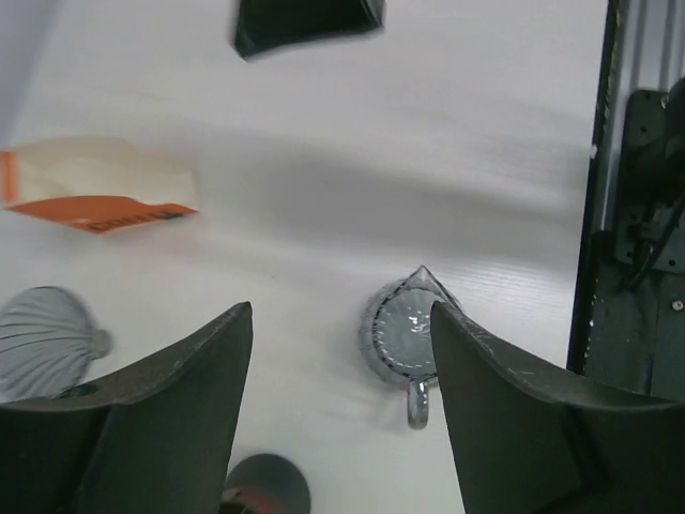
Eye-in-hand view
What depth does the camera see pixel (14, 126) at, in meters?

0.532 meters

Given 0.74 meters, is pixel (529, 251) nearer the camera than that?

yes

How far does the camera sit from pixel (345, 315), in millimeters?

443 millimeters

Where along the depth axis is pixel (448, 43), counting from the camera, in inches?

19.6 inches

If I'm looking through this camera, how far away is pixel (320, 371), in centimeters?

43.3 centimeters

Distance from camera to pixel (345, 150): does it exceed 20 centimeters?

yes

